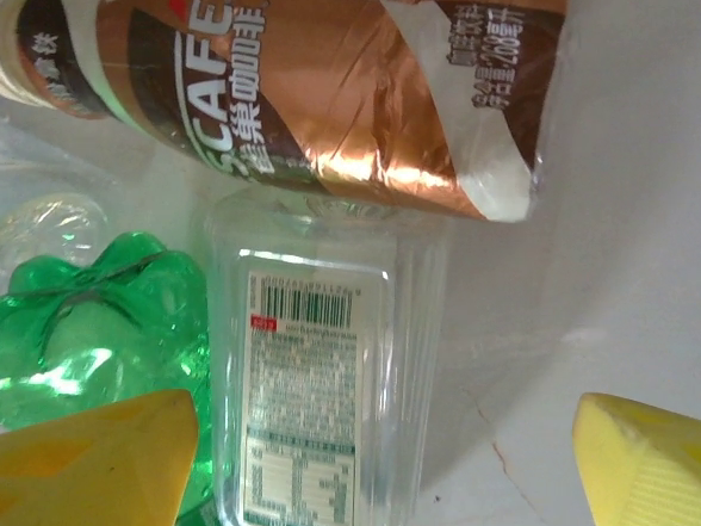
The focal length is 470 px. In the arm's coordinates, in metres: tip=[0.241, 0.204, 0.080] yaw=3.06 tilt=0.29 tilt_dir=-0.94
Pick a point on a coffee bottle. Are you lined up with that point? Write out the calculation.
Coffee bottle: at (322, 69)
Where the gripper would land: (395, 385)
Gap right in the image ≈ -0.013 m
Gap up in the image ≈ 0.066 m
Image right, in the arm's axes = (cos(yaw), sin(yaw)) = (cos(3.06), sin(3.06)) = (-0.997, 0.082)
Image up, in the arm's axes = (-sin(yaw), cos(yaw)) = (-0.082, -0.997)
Move = gap right · image right + gap up · image up = -0.013 · (-0.997, 0.082) + 0.066 · (-0.082, -0.997) = (0.008, -0.067) m
New position = tip + move = (0.241, 0.204) + (0.008, -0.067) = (0.249, 0.137) m
Distance to move = √(0.008² + (-0.067)²) = 0.067 m
Lined up (within 0.02 m)? 0.067 ≥ 0.02, so no
